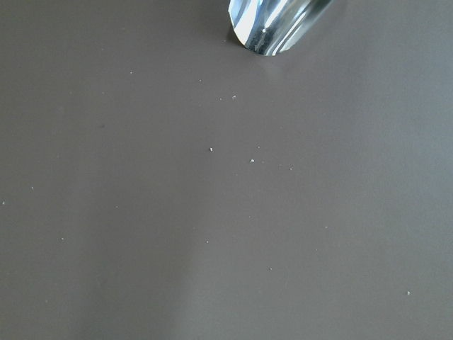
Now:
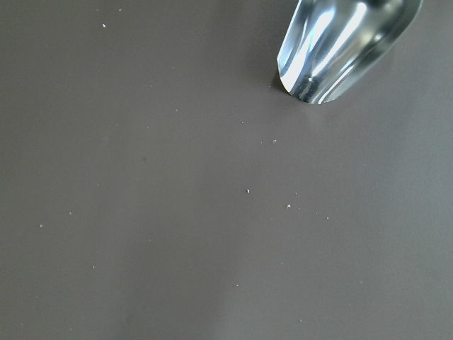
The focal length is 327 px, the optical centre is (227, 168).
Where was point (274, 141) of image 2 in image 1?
[234, 97]
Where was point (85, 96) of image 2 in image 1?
[34, 65]
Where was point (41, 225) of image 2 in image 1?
[3, 202]
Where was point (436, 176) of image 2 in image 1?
[393, 118]
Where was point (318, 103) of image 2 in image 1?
[273, 53]
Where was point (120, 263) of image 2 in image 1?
[89, 232]
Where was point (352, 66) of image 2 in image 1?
[305, 12]
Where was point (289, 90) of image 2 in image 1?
[244, 42]
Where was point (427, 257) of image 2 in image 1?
[388, 198]
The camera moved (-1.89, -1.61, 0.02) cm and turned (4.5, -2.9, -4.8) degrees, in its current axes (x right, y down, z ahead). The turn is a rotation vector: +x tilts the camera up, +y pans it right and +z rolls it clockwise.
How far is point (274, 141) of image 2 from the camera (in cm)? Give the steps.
Same point in image 1: (234, 97)
Lens distortion: small
Corrected for the turn = (234, 97) rotated by (-4.5, 2.9, 4.8) degrees = (255, 125)
Shift in x = 255 - 274 = -19 px
Pixels from centre = 255 - 227 = 28 px
Depth = (focal length * move right - pixels from centre * move ahead) / shift = (327 * (-1.89) - 28 * 0.02) / (-19) = (-618.03 - 0.56) / (-19) = -618.59 / (-19) = 32.6 cm
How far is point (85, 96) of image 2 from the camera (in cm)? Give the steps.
Same point in image 1: (34, 65)
Lens distortion: small
Corrected for the turn = (34, 65) rotated by (-4.5, 2.9, 4.8) degrees = (67, 81)
Shift in x = 67 - 85 = -18 px
Pixels from centre = 67 - 227 = -160 px
Depth = (focal length * move right - pixels from centre * move ahead) / shift = (327 * (-1.89) - (-160) * 0.02) / (-18) = (-618.03 - (-3.2)) / (-18) = -614.83 / (-18) = 34.2 cm
